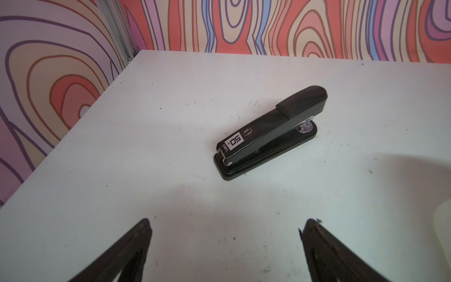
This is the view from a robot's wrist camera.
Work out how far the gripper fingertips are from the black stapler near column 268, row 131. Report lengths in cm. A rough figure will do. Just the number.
11
